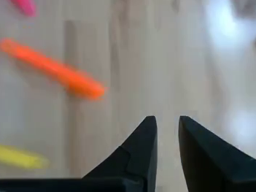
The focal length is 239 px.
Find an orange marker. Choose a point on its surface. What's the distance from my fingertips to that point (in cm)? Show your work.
Where the fingertips would meet: pixel (172, 128), depth ≈ 10.9 cm
Orange marker: pixel (52, 68), depth ≈ 18.8 cm
Ahead = object depth - fingertip depth = 18.8 - 10.9 = 7.9 cm
Right of the fingertips ≈ -8.7 cm
Down from the fingertips ≈ -3.4 cm
Total distance = √(ahead² + right² + down²) = √(7.9² + (-8.7)² + (-3.4)²) = 12.2 cm
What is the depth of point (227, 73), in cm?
29.8
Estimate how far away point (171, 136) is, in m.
0.24
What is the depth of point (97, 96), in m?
0.20
